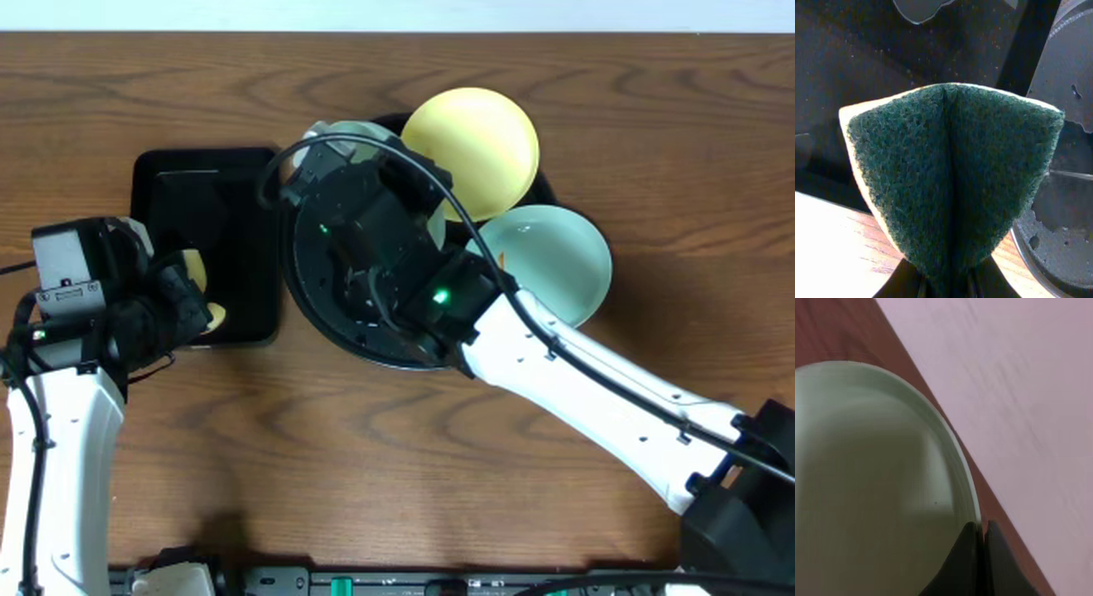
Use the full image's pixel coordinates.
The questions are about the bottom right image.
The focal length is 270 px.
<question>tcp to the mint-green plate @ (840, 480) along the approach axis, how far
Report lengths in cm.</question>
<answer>5.4</answer>
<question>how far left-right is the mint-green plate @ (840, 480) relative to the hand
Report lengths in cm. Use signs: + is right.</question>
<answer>-7.6</answer>
